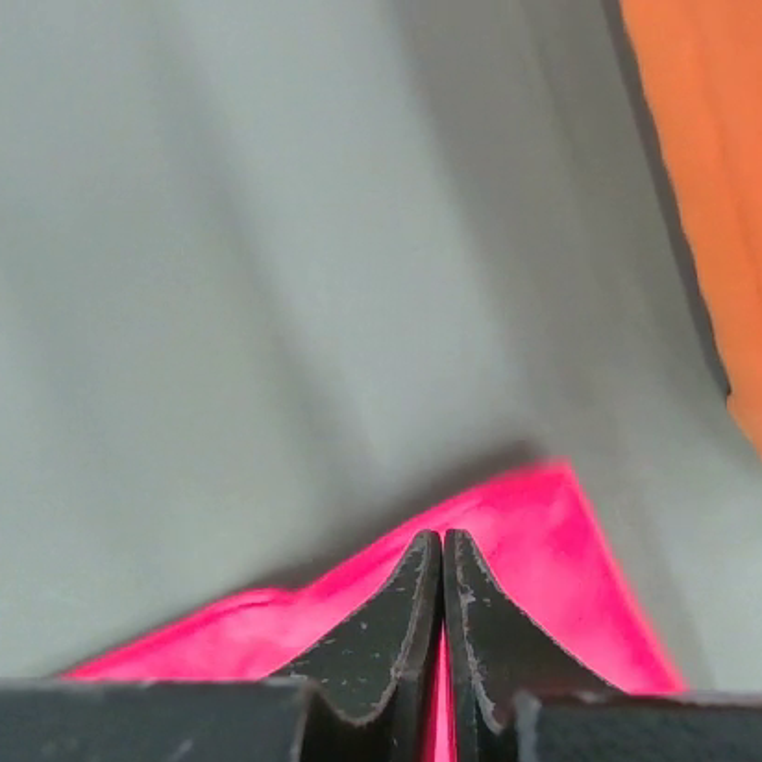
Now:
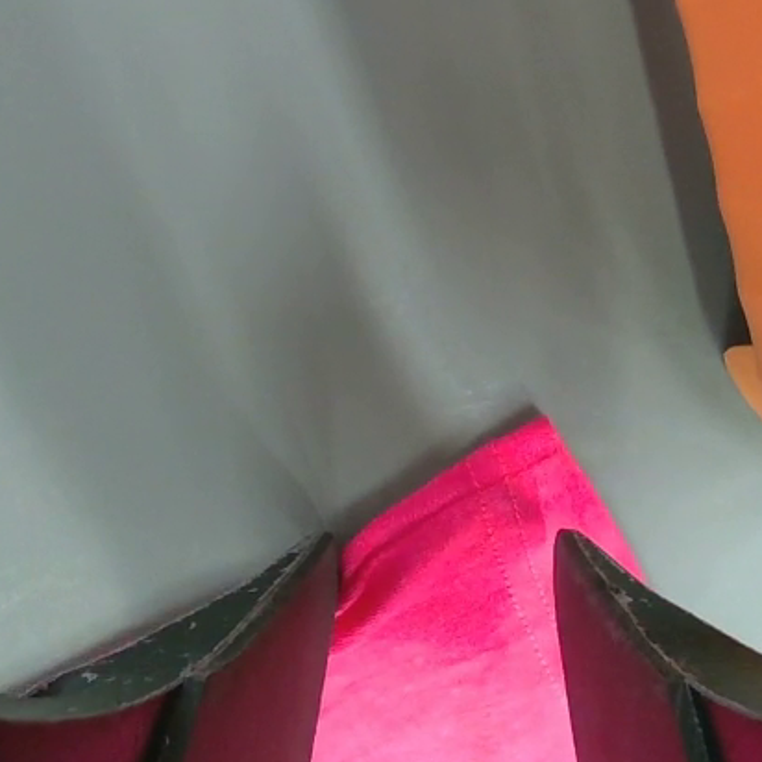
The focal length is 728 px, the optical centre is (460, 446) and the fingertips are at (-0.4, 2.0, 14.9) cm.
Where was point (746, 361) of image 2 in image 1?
[739, 405]
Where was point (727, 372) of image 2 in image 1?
[730, 416]
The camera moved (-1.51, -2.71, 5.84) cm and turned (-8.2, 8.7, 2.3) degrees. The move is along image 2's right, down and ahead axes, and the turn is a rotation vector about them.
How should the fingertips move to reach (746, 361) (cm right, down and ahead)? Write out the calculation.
In image 1: (739, 405)
Lens distortion: small
Corrected for the turn = (739, 405) rotated by (8.2, -8.7, -2.3) degrees = (618, 294)
Disparity in x = 618 - 746 = -128 px
Pixels from centre = 618 - 460 = 158 px
Depth = (focal length * move right - pixels from centre * move ahead) / disparity = (728 * (-1.51) - 158 * 5.84) / (-128) = (-1099.28 - 922.72) / (-128) = -2022 / (-128) = 15.8 cm
Right of the camera = (x - centre x) * depth / focal length = (746 - 460) * 15.8 / 728 = 6.2 cm
Down from the camera = (y - centre y) * depth / focal length = (361 - 446) * 15.8 / 728 = -1.8 cm
Offset = (right, down, depth) - fingertips = (6.2, -1.8, 15.8) - (-0.4, 2.0, 14.9) = (6.6, -3.8, 0.9) cm
Between the fingers? no
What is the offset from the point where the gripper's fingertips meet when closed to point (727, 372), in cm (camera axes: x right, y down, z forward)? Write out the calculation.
In image 1: (730, 416)
Lens distortion: small
Corrected for the turn = (730, 416) rotated by (8.2, -8.7, -2.3) degrees = (610, 305)
Disparity in x = 610 - 727 = -117 px
Pixels from centre = 610 - 460 = 150 px
Depth = (focal length * move right - pixels from centre * move ahead) / disparity = (728 * (-1.51) - 150 * 5.84) / (-117) = (-1099.28 - 876) / (-117) = -1975.28 / (-117) = 16.9 cm
Right of the camera = (x - centre x) * depth / focal length = (727 - 460) * 16.9 / 728 = 6.2 cm
Down from the camera = (y - centre y) * depth / focal length = (372 - 446) * 16.9 / 728 = -1.7 cm
Offset = (right, down, depth) - fingertips = (6.2, -1.7, 16.9) - (-0.4, 2.0, 14.9) = (6.6, -3.7, 2.0) cm
Between the fingers? no
